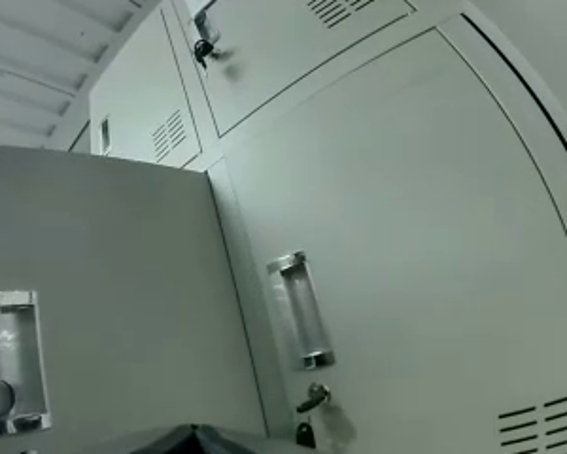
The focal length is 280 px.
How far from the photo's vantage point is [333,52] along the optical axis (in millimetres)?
306

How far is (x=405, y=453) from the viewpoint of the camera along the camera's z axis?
19.3 cm

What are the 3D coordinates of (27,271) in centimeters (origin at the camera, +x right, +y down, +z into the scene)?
(-18.6, 2.5, 15.3)

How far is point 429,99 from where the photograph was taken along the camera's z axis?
0.827 feet

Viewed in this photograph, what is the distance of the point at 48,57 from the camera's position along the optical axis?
1254mm

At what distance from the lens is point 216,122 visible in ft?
1.20

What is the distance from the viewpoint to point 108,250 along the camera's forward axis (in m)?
0.21

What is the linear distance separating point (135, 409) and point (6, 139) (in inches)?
95.75

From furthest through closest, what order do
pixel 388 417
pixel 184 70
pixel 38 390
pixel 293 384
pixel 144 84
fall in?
pixel 144 84 → pixel 184 70 → pixel 293 384 → pixel 388 417 → pixel 38 390

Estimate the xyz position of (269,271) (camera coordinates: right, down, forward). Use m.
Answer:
(-0.013, 0.044, 0.287)

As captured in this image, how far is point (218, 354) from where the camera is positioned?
0.823 feet

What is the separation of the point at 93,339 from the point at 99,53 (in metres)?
1.95

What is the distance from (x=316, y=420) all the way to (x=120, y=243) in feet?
0.80

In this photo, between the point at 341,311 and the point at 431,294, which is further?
the point at 341,311

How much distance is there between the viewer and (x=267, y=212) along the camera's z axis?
11.96 inches

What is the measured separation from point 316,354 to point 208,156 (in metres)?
0.27

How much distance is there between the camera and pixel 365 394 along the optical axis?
22.0 centimetres

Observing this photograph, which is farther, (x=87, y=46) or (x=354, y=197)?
(x=87, y=46)

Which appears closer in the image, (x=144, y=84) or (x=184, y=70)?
(x=184, y=70)

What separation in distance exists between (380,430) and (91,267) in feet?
0.92

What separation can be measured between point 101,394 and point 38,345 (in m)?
0.06

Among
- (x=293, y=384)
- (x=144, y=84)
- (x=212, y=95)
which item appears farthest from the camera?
(x=144, y=84)

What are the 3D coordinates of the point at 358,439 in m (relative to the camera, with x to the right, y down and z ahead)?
(0.076, 0.176, 0.211)
